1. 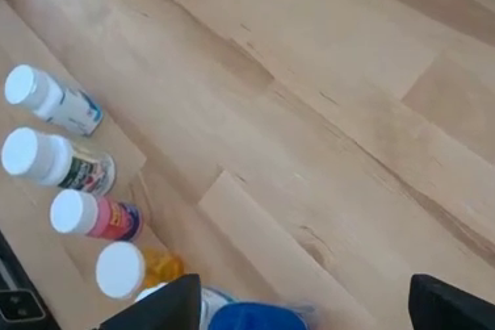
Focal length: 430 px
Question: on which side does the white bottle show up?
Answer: Left

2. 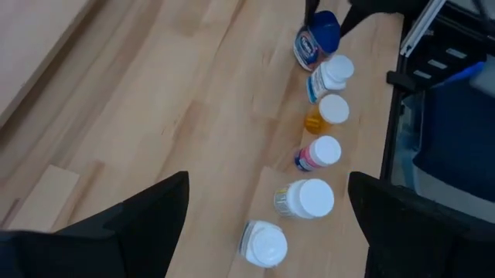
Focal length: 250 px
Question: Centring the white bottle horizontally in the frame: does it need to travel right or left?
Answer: Left

